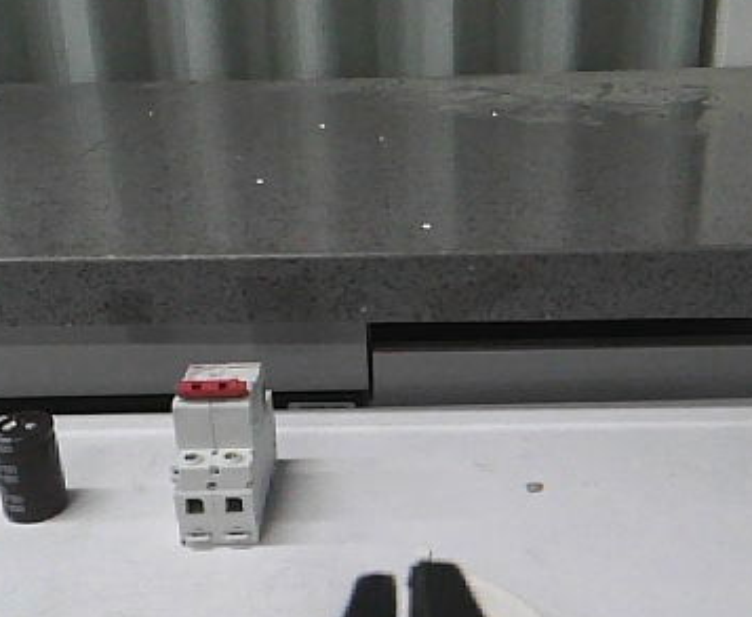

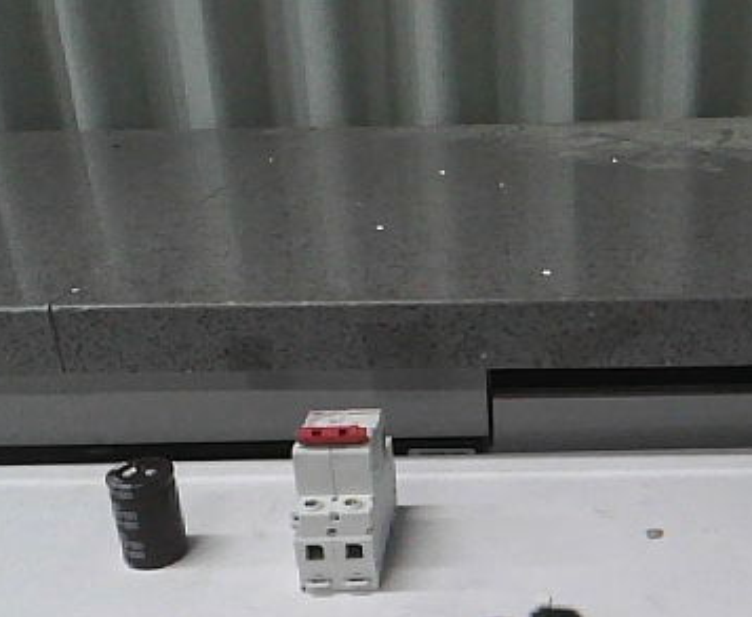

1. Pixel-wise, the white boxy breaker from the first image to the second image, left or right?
Right.
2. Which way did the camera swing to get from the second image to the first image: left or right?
Right.
